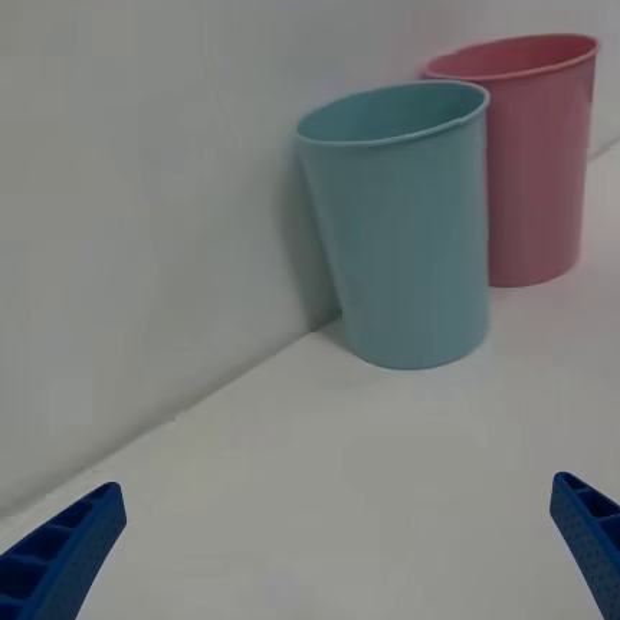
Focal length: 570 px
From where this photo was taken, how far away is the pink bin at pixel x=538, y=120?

20.1 inches.

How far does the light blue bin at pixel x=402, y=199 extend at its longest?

10.5 inches.

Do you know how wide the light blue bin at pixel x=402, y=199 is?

5.8 inches.

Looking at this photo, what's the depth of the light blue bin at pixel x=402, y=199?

17.2 inches.

